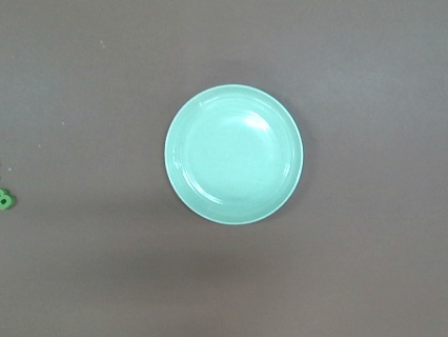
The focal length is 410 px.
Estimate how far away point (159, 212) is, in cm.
62.5
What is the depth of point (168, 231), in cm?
63.0
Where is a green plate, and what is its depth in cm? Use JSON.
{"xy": [233, 153], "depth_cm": 60.0}
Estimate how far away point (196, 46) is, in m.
0.577
